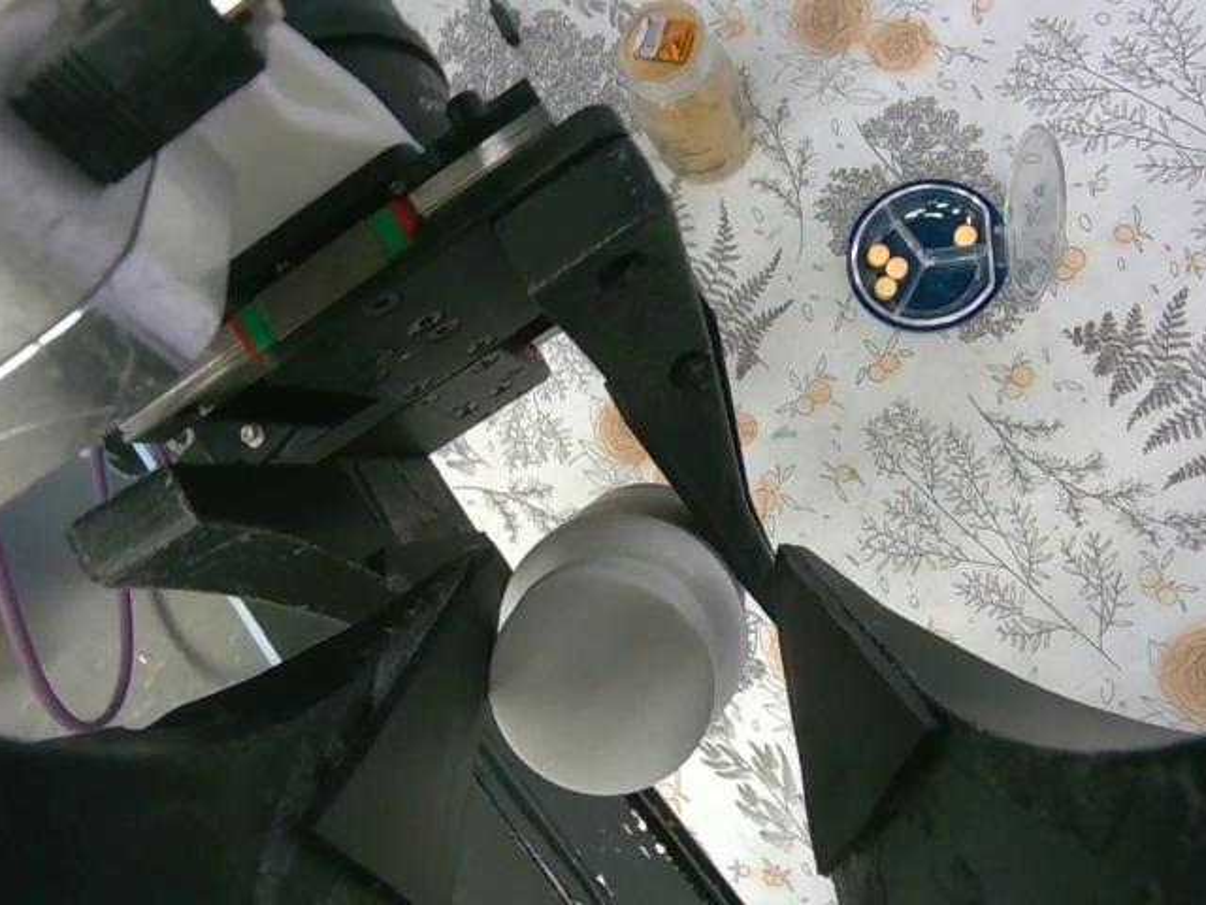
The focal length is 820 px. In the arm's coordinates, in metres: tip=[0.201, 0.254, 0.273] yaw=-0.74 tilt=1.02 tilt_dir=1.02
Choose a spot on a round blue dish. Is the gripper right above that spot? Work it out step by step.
Round blue dish: at (965, 283)
Spot straight below the gripper: (636, 561)
Offset right in the image ≈ 0.079 m
Offset up in the image ≈ 0.129 m
Image right, in the arm's axes = (cos(yaw), sin(yaw)) = (cos(-0.74), sin(-0.74)) = (0.738, -0.674)
Image up, in the arm's axes = (-sin(yaw), cos(yaw)) = (0.674, 0.738)
Move = offset right × image right + offset up × image up = 0.079 × (0.738, -0.674) + 0.129 × (0.674, 0.738) = (0.145, 0.042) m
Target = tip + move = (0.201, 0.254) + (0.145, 0.042) = (0.346, 0.296) m
Length of the move = √(0.145² + 0.042²) = 0.151 m
Lined up (within 0.02 m)? 0.151 ≥ 0.02, so no
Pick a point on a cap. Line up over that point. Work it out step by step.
Cap: at (617, 660)
Spot straight below the gripper: (636, 561)
Offset right in the image ≈ 0.000 m
Offset up in the image ≈ -0.016 m
Image right, in the arm's axes = (cos(yaw), sin(yaw)) = (cos(-0.74), sin(-0.74)) = (0.738, -0.674)
Image up, in the arm's axes = (-sin(yaw), cos(yaw)) = (0.674, 0.738)
Move = offset right × image right + offset up × image up = 0.000 × (0.738, -0.674) + (-0.016) × (0.674, 0.738) = (-0.011, -0.012) m
Target = tip + move = (0.201, 0.254) + (-0.011, -0.012) = (0.190, 0.242) m
Length of the move = √((-0.011)² + (-0.012)²) = 0.016 m
Already lined up (within 0.02 m)? 0.016 < 0.02, so yes
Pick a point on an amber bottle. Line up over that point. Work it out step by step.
Amber bottle: at (686, 85)
Spot straight below the gripper: (636, 561)
Offset right in the image ≈ -0.035 m (measured parallel to the ground, though from here the point appears right of the landing spot)
Offset up in the image ≈ 0.205 m
Image right, in the arm's axes = (cos(yaw), sin(yaw)) = (cos(-0.74), sin(-0.74)) = (0.738, -0.674)
Image up, in the arm's axes = (-sin(yaw), cos(yaw)) = (0.674, 0.738)
Move = offset right × image right + offset up × image up = -0.035 × (0.738, -0.674) + 0.205 × (0.674, 0.738) = (0.112, 0.175) m
Target = tip + move = (0.201, 0.254) + (0.112, 0.175) = (0.313, 0.429) m
Length of the move = √(0.112² + 0.175²) = 0.208 m
Already lined up (within 0.02 m)? 0.208 ≥ 0.02, so no
